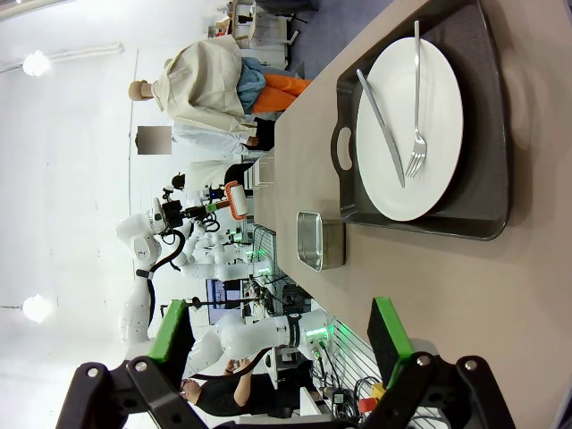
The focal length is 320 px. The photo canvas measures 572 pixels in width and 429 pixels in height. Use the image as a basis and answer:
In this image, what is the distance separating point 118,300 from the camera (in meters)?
3.430

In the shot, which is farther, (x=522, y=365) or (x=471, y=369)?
(x=522, y=365)

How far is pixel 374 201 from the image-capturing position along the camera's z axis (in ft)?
1.637

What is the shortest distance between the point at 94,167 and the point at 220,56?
233.8 centimetres

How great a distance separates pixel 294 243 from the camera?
3.467ft

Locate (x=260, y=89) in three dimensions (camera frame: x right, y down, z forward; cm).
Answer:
(-17.6, -86.2, 203.3)

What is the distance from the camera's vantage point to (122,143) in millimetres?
3344

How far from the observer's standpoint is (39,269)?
10.178 ft

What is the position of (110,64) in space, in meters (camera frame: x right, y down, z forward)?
(-2.146, -1.877, 3.204)

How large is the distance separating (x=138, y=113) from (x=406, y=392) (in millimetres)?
3937

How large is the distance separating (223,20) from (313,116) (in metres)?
3.508

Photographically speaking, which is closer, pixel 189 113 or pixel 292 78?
pixel 189 113

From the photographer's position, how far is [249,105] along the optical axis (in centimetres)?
204.5

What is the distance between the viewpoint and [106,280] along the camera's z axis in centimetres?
338.0

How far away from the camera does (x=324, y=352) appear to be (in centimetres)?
110.9

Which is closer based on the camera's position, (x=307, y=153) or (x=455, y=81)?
(x=455, y=81)

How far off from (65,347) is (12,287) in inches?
41.31
